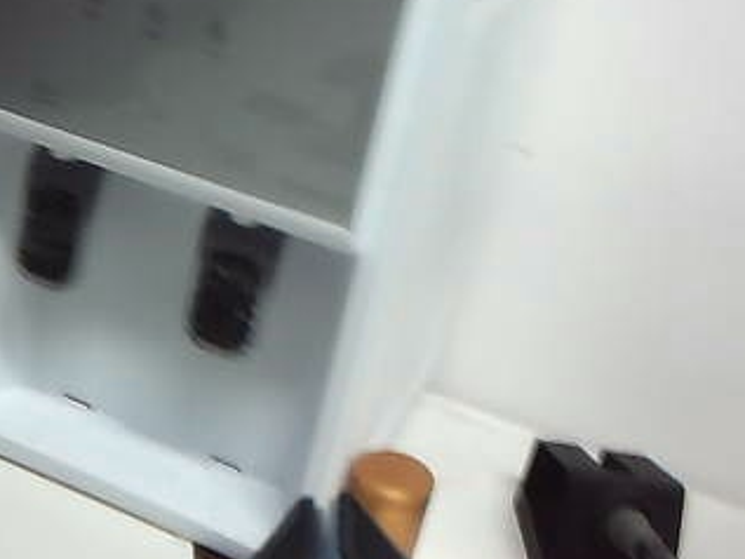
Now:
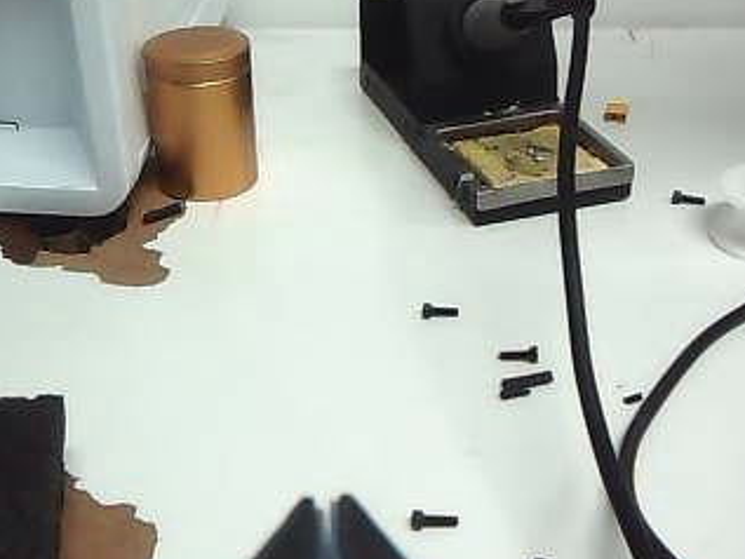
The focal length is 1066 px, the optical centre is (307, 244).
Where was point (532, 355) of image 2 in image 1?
out of view
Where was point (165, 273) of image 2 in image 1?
out of view
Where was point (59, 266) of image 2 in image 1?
out of view
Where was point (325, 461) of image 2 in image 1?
out of view
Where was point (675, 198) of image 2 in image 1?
out of view
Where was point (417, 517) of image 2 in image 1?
out of view
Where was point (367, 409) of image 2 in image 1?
out of view
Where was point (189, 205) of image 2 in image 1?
out of view
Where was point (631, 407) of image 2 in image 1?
out of view
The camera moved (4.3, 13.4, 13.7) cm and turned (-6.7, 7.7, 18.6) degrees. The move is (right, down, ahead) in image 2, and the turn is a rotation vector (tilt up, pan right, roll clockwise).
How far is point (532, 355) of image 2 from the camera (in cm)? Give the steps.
In image 1: out of view, so can't triangulate
Estimated depth ~ 36.5 cm
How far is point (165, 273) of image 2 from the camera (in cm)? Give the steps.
In image 1: out of view, so can't triangulate
Estimated depth ~ 41.9 cm
